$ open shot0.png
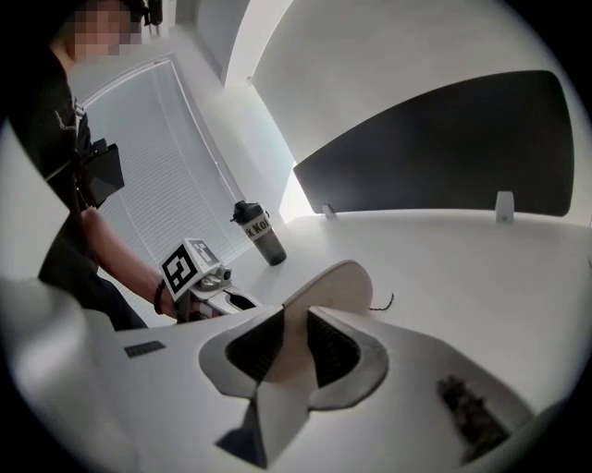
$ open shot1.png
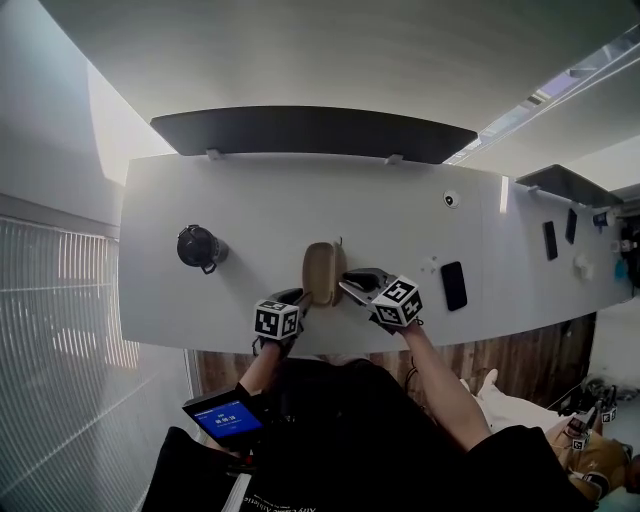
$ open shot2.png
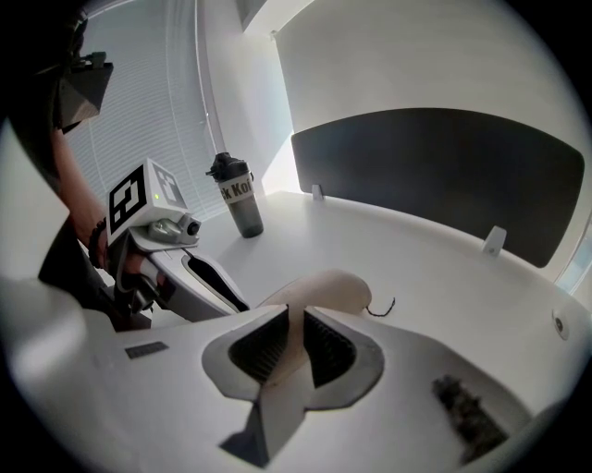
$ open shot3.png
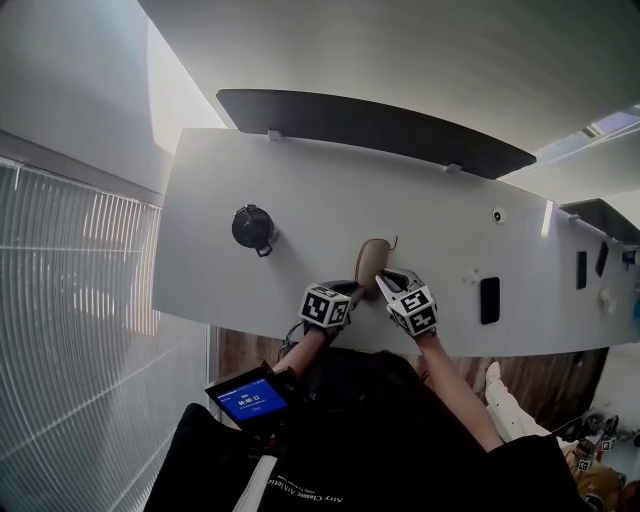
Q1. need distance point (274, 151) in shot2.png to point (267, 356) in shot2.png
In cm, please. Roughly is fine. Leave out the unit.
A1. 82

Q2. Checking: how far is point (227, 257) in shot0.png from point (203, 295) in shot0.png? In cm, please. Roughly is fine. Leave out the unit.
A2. 64

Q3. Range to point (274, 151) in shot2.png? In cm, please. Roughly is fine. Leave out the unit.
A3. 68

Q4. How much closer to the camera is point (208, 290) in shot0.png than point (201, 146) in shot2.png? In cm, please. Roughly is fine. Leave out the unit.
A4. 33

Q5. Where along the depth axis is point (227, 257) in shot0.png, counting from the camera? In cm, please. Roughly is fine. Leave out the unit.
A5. 73

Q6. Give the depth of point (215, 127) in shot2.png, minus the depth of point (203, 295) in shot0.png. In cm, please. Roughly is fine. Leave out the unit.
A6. 33

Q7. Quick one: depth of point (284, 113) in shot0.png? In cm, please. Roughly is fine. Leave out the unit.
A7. 60

